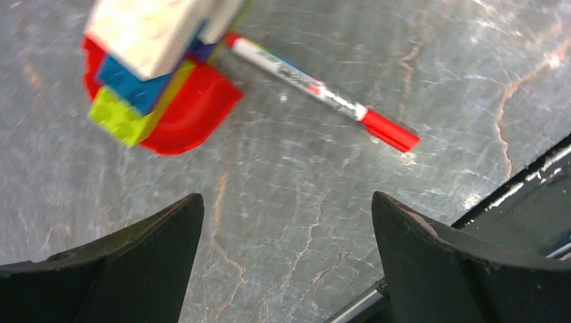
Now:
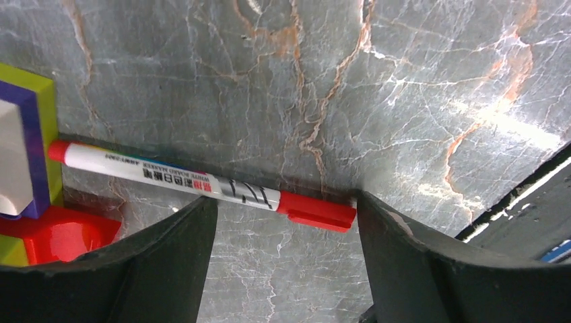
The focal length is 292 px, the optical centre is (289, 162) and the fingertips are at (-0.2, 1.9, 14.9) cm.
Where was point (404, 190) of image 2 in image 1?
[462, 126]
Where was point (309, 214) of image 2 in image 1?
[382, 132]
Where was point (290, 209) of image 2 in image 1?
[369, 124]
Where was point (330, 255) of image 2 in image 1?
[383, 184]
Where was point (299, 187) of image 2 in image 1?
[385, 101]
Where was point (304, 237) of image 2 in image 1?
[369, 156]
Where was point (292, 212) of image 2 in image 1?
[370, 126]
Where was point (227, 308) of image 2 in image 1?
[269, 230]
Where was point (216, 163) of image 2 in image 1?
[333, 61]
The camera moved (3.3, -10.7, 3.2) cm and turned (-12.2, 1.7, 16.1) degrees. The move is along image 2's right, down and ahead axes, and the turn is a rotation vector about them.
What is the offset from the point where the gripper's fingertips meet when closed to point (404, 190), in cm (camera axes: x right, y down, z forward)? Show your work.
Same point in image 1: (462, 126)
Lens distortion: small
With the camera's turn undone = (462, 126) rotated by (12.2, -1.7, -16.1) degrees = (435, 13)
Shift in y = 13 - 190 = -177 px
Pixels from centre = 13 - 162 = -149 px
Depth = (focal length * move down - pixels from centre * move ahead) / shift = (292 * (-10.7) - (-149) * 3.2) / (-177) = (-3124.4 - (-476.8)) / (-177) = -2647.6 / (-177) = 15.0 cm
Right of the camera = (x - centre x) * depth / focal length = (404 - 289) * 15.0 / 292 = 5.9 cm
Down from the camera = (y - centre y) * depth / focal length = (190 - 162) * 15.0 / 292 = 1.4 cm
Offset = (right, down, depth) - fingertips = (5.9, 1.4, 15.0) - (-0.2, 1.9, 14.9) = (6.1, -0.5, 0.1) cm
Between the fingers? no
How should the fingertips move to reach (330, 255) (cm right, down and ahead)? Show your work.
Same point in image 1: (383, 184)
Lens distortion: small
With the camera's turn undone = (383, 184) rotated by (12.2, -1.7, -16.1) degrees = (369, 96)
Shift in y = 96 - 255 = -159 px
Pixels from centre = 96 - 162 = -66 px
Depth = (focal length * move down - pixels from centre * move ahead) / shift = (292 * (-10.7) - (-66) * 3.2) / (-159) = (-3124.4 - (-211.2)) / (-159) = -2913.2 / (-159) = 18.3 cm
Right of the camera = (x - centre x) * depth / focal length = (330 - 289) * 18.3 / 292 = 2.6 cm
Down from the camera = (y - centre y) * depth / focal length = (255 - 162) * 18.3 / 292 = 5.8 cm
Offset = (right, down, depth) - fingertips = (2.6, 5.8, 18.3) - (-0.2, 1.9, 14.9) = (2.8, 3.9, 3.4) cm
Between the fingers? no
